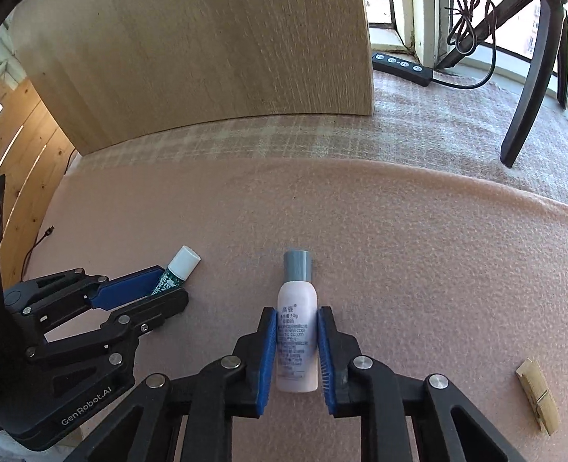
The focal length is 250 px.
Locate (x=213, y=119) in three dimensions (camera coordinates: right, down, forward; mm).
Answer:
(-73, -117, 233)

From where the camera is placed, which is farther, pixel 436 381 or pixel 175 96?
pixel 175 96

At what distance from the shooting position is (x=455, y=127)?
0.151 meters

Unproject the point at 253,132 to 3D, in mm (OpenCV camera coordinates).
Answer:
(-27, -87, 207)

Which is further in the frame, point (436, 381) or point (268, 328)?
point (268, 328)

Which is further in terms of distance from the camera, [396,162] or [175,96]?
[175,96]

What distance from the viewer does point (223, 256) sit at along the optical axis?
16.1cm

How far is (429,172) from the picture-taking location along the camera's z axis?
0.137 meters

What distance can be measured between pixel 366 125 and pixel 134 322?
0.672 feet

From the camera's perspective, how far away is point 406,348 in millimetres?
105

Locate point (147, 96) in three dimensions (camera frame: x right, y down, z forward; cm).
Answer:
(-15.7, -15.6, 22.3)

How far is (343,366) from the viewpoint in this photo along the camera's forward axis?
74mm

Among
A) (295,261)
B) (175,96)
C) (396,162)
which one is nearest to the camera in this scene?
(295,261)

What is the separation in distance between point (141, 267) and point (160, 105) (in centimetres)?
18.1

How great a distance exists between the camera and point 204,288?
0.156m

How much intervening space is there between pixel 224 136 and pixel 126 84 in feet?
0.510

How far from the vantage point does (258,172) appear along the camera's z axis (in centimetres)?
18.2

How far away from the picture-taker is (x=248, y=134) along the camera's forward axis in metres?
0.209

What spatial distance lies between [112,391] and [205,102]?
244mm

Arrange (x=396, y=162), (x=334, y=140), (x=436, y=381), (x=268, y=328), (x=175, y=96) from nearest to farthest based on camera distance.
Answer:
(x=436, y=381) → (x=268, y=328) → (x=396, y=162) → (x=334, y=140) → (x=175, y=96)

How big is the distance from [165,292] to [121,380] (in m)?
0.071

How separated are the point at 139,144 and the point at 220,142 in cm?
15.3

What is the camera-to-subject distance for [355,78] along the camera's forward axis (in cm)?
15.4
